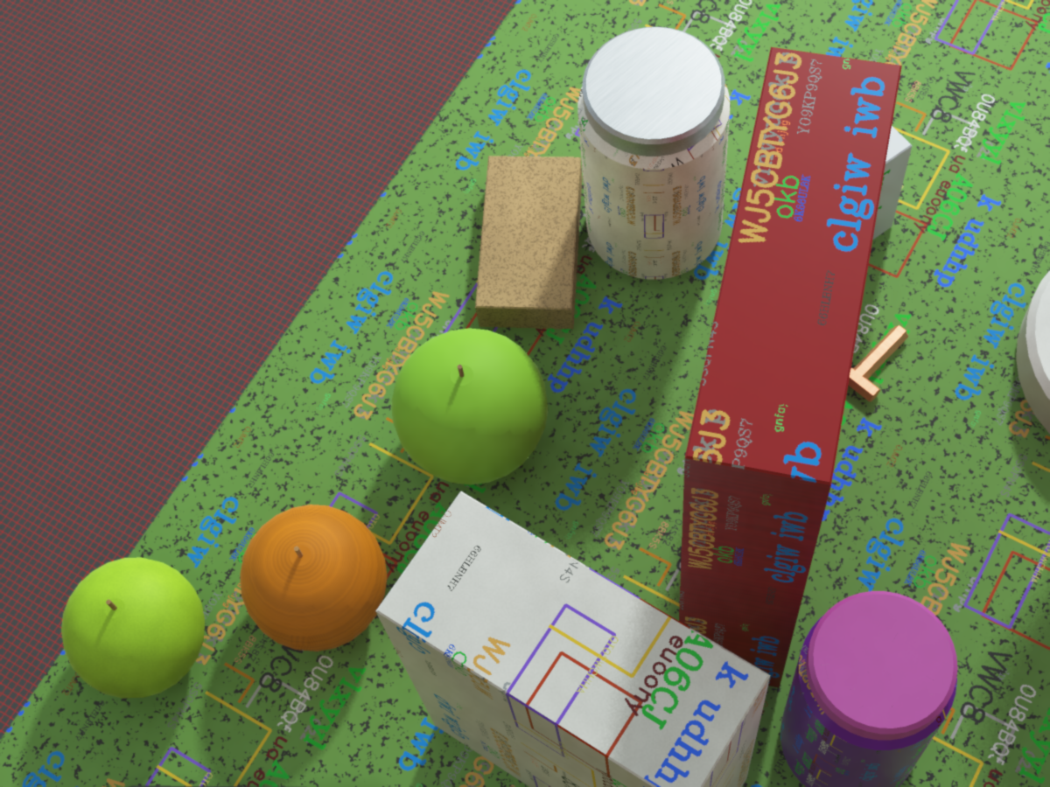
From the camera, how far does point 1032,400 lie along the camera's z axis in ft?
2.91

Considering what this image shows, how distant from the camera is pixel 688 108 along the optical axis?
82.7 centimetres

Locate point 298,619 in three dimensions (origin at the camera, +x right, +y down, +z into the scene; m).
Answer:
(-0.113, 0.113, 0.816)

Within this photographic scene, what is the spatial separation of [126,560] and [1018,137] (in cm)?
56.7

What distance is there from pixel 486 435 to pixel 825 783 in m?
0.24

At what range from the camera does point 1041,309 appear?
88.3cm

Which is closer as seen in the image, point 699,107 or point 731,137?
point 699,107

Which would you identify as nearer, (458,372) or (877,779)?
(877,779)

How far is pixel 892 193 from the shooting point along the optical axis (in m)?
0.91

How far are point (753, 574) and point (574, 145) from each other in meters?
0.38

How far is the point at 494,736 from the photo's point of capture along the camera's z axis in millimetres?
760

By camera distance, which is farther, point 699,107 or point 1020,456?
point 1020,456

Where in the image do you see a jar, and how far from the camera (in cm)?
(654,151), 82.8 cm

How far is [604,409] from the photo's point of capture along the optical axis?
0.92m

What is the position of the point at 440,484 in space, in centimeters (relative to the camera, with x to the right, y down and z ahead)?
(-4.7, 5.1, 90.4)

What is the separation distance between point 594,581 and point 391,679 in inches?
8.96

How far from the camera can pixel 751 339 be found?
2.013ft

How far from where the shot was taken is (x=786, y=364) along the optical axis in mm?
608
